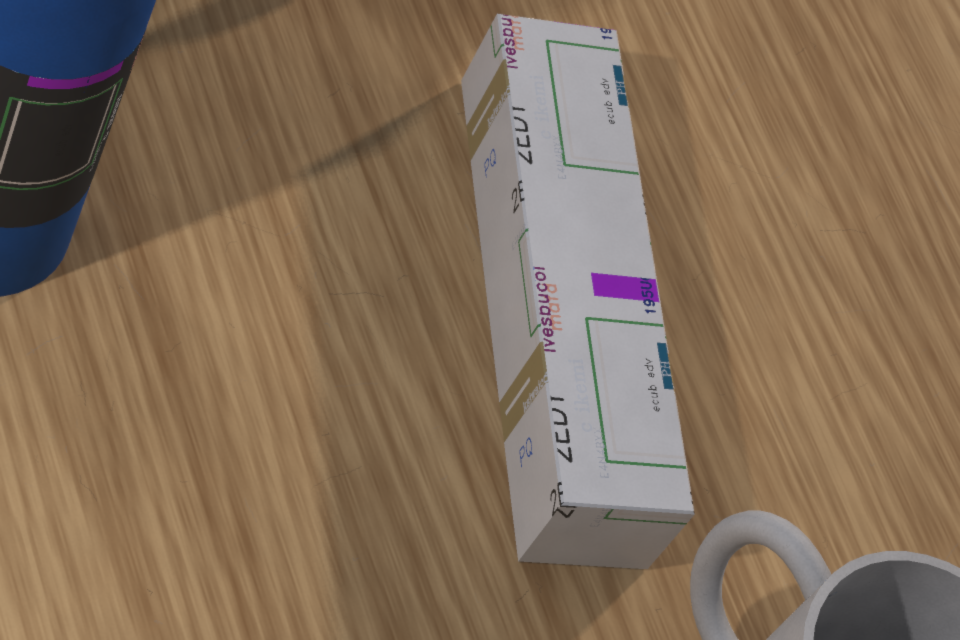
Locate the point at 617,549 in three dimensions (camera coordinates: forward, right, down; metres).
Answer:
(0.786, 0.044, 0.073)

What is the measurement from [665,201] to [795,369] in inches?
3.05

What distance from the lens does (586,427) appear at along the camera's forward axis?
2.536 ft

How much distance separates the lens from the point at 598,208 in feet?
2.696

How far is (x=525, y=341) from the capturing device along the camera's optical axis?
31.42 inches

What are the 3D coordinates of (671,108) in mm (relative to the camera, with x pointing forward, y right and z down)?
(913, 71, -78)

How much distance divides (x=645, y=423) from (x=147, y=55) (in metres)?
0.217

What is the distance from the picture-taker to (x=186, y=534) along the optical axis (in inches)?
29.65

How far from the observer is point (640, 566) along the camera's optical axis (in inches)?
31.44

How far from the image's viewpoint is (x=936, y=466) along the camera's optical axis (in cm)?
86.5

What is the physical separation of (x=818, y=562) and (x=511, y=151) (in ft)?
0.622

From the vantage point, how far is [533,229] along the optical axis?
31.80 inches

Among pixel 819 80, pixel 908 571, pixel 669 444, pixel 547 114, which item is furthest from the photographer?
pixel 819 80

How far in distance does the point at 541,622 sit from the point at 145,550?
127mm

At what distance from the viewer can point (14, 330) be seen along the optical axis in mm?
771

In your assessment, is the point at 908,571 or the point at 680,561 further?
the point at 680,561

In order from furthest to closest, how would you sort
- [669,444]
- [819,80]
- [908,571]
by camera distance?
[819,80], [669,444], [908,571]

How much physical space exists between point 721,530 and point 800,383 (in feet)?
0.445

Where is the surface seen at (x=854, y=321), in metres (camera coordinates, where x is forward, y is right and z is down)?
(0.888, 0.135, 0.001)

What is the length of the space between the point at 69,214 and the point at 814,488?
270 millimetres

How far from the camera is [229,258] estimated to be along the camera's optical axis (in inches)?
31.97

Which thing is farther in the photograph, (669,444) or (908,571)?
(669,444)
